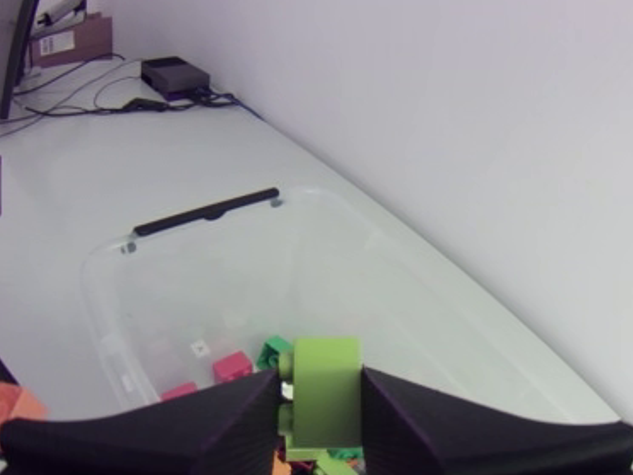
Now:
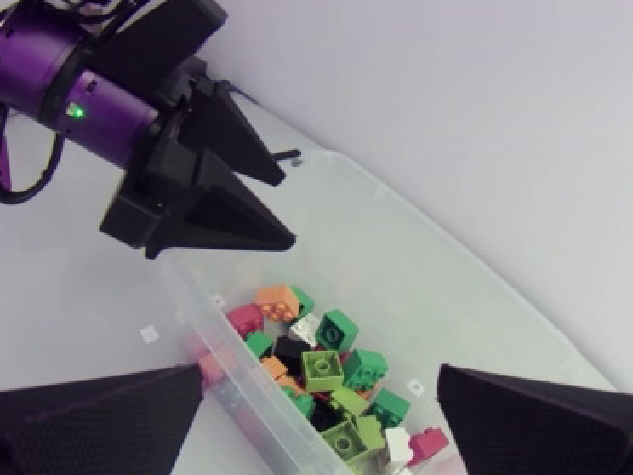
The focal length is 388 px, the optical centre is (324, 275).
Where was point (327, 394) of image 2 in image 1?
[311, 462]
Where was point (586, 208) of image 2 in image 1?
[613, 238]
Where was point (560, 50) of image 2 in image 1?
[586, 57]
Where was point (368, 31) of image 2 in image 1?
[373, 38]
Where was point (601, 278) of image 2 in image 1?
[627, 315]
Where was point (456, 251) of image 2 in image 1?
[461, 316]
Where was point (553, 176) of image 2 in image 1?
[578, 201]
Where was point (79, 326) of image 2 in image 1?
[54, 370]
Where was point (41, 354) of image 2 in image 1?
hidden
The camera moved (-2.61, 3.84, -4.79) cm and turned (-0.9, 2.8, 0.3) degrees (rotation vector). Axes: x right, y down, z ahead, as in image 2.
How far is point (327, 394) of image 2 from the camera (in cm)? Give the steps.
In image 1: (311, 462)
Lens distortion: too large to triangulate
Depth ≈ 33.4 cm
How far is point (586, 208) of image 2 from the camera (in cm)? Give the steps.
In image 1: (613, 238)
Lens distortion: too large to triangulate
Depth ≈ 43.6 cm
